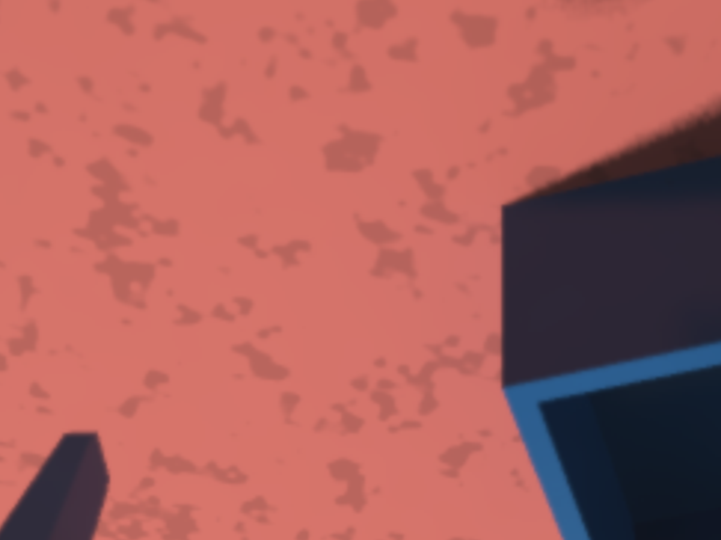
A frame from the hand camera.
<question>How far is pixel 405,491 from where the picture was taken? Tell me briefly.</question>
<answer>Along the camera's viewing axis, pixel 405,491 is 214mm out.</answer>
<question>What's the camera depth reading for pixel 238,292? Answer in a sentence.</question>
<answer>From the look of it, pixel 238,292 is 190mm from the camera.</answer>
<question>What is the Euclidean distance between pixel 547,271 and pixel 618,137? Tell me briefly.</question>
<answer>The real-world distance between pixel 547,271 and pixel 618,137 is approximately 21mm.</answer>
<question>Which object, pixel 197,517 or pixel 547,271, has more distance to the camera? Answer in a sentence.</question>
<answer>Out of pixel 197,517 and pixel 547,271, the one further from the camera is pixel 197,517.</answer>
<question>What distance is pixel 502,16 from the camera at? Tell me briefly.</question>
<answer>The camera sees pixel 502,16 at a depth of 157mm.</answer>
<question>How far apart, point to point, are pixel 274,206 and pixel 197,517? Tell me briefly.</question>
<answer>The straight-line distance between pixel 274,206 and pixel 197,517 is 67mm.</answer>
